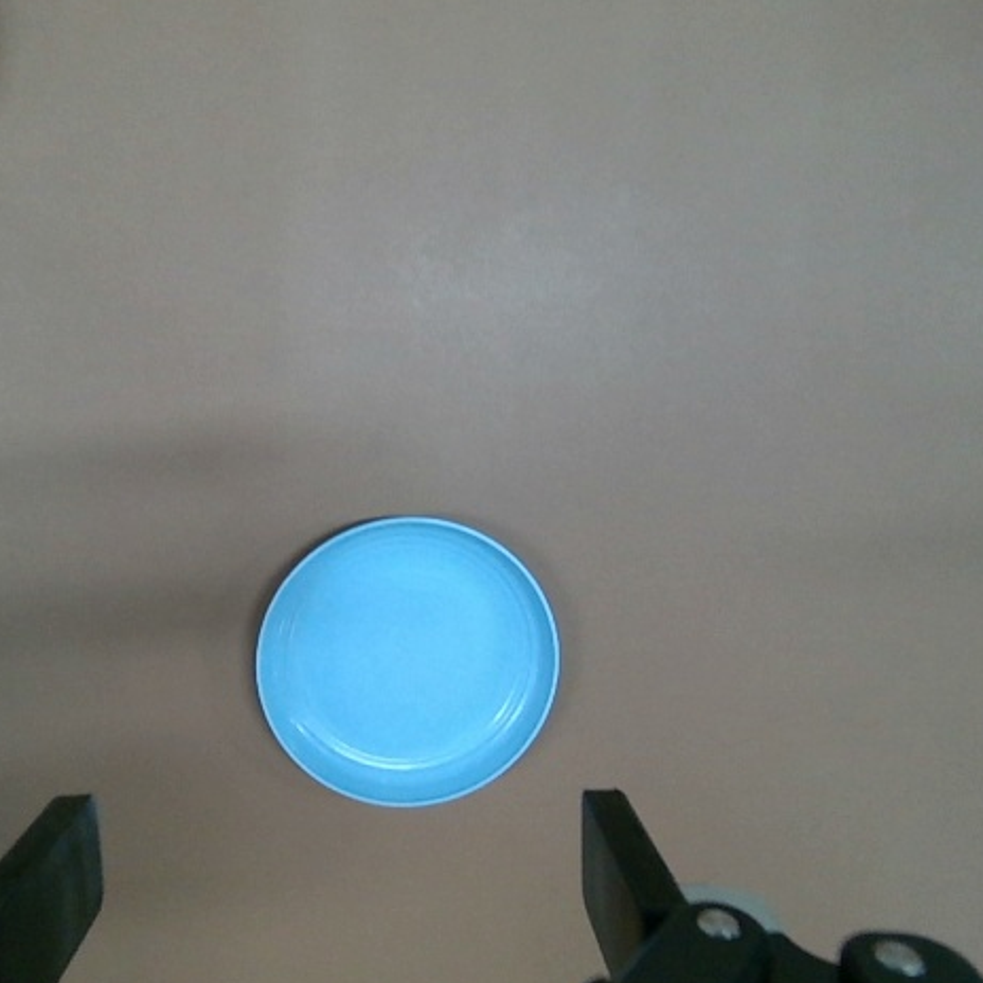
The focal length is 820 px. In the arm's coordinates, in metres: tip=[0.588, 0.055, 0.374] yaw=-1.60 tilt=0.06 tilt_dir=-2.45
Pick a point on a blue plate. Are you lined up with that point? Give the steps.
Blue plate: pixel (407, 655)
Spot straight below the gripper: (352, 505)
Offset right in the image ~ 0.035 m
Offset up in the image ~ -0.101 m
Image right, in the arm's axes = (cos(yaw), sin(yaw)) = (cos(-1.60), sin(-1.60)) = (-0.029, -1.000)
Image up, in the arm's axes = (-sin(yaw), cos(yaw)) = (1.000, -0.029)
Move = offset right * image right + offset up * image up = 0.035 * (-0.029, -1.000) + (-0.101) * (1.000, -0.029) = (-0.102, -0.032) m
New position = tip + move = (0.588, 0.055) + (-0.102, -0.032) = (0.486, 0.023) m
Distance to move = sqrt((-0.102)**2 + (-0.032)**2) = 0.107 m
Lined up (within 0.02 m)? 0.107 >= 0.02, so no
